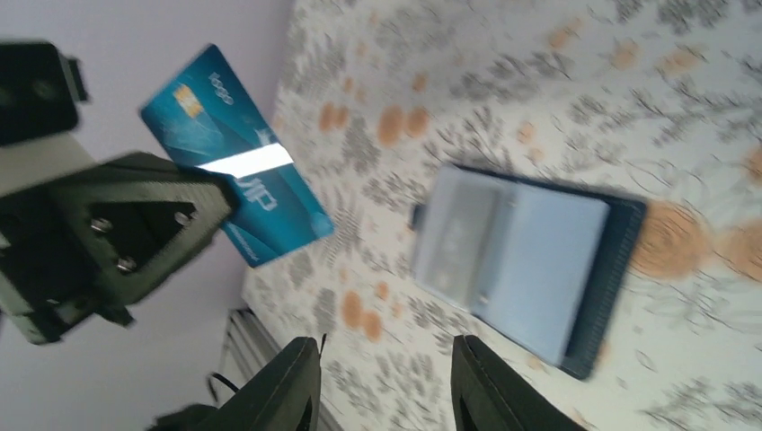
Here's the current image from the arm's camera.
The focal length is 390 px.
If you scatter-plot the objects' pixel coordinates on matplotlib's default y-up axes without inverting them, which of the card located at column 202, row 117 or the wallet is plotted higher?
the wallet
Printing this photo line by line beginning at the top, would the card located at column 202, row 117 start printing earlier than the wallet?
yes
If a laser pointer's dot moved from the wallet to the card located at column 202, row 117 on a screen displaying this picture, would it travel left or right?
left
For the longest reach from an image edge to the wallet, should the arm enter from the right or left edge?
left
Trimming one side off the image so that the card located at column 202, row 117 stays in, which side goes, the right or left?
right
